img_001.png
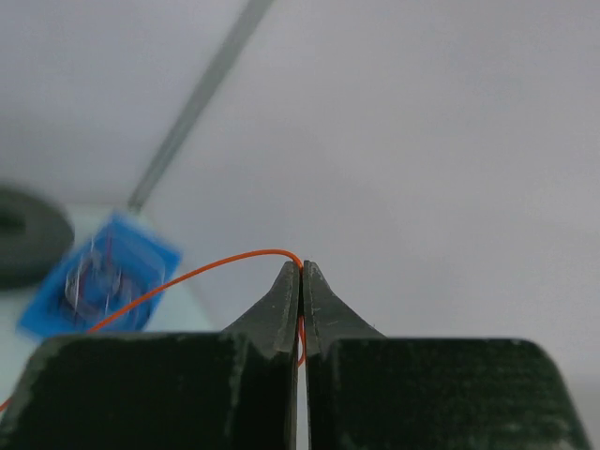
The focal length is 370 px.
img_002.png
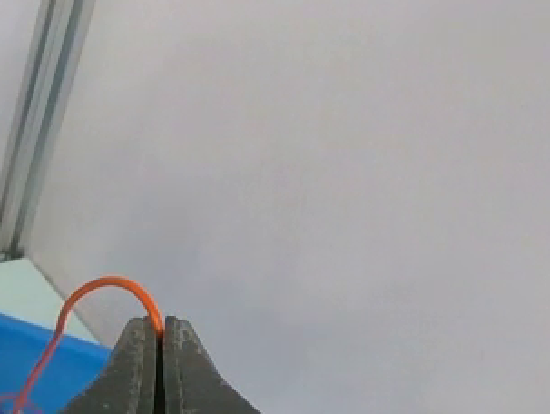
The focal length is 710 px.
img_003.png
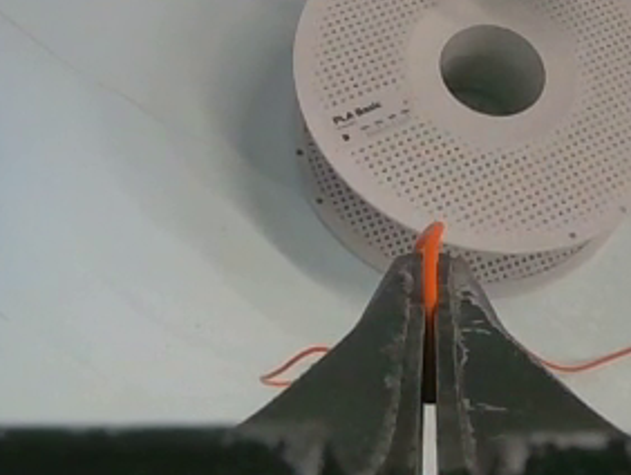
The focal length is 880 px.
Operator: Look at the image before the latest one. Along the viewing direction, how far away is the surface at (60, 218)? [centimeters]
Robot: Around 64.3 centimetres.
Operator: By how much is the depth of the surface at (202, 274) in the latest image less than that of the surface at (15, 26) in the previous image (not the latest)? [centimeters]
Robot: 11.5 centimetres.
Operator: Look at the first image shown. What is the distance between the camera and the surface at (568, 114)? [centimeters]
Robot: Around 46.9 centimetres.
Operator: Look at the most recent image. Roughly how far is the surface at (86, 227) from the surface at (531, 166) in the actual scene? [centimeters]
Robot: Around 22.4 centimetres.
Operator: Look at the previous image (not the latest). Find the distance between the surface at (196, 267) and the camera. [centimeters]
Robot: Around 54.4 centimetres.
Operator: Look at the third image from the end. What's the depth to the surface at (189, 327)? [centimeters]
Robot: Around 74.2 centimetres.
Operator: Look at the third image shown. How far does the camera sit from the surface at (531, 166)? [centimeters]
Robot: Around 41.0 centimetres.
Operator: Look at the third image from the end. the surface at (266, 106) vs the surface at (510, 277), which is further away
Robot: The surface at (266, 106).
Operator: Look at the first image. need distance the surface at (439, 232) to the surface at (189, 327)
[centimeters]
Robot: Around 51.2 centimetres.
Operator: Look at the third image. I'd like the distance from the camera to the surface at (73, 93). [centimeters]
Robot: Around 48.9 centimetres.
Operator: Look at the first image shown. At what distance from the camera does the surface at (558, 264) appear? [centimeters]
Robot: Around 47.7 centimetres.
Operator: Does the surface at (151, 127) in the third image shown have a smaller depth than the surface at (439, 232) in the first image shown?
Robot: Yes.
